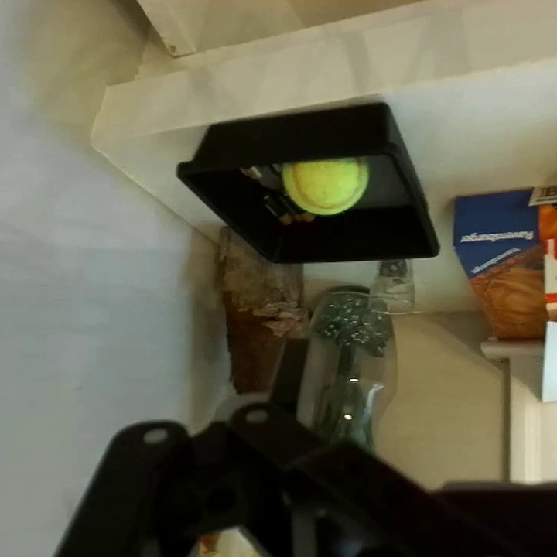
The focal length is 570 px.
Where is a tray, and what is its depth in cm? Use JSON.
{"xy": [302, 136], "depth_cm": 37.8}
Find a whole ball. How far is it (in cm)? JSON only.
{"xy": [325, 186], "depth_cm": 39.8}
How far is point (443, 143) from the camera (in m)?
0.416
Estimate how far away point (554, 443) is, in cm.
67.8
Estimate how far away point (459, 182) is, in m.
0.466
